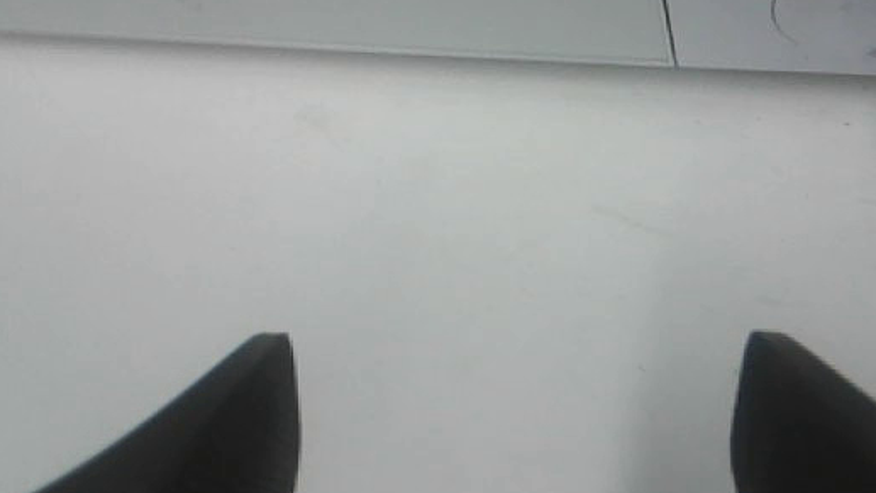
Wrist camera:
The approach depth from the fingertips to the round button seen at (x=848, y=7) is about 11.7 cm.
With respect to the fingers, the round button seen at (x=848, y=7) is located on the right.
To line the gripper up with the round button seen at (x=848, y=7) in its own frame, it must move 3.4 cm up.
